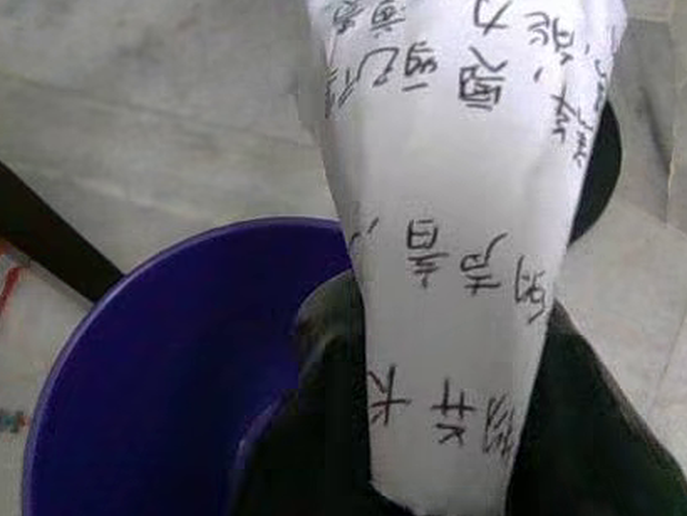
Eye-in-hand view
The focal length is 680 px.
Operator: Which is the far one, point column 98, row 220 or point column 515, row 25? Reply in plain English.
Robot: Point column 98, row 220 is further away.
Operator: Which is the far one, point column 255, row 108 or point column 659, row 322? Reply in plain English.
Robot: Point column 255, row 108 is further away.
Operator: Which is the far one, point column 2, row 461 or point column 121, row 79? Reply in plain English.
Robot: Point column 121, row 79 is further away.
Operator: Find the depth of point column 451, row 513. Reply in plain English.
Robot: Around 0.059 meters.
Operator: Calculate the distance from point column 659, row 322 to point column 98, row 220. Reply in plain English.
Robot: Around 0.584 meters, point to point.
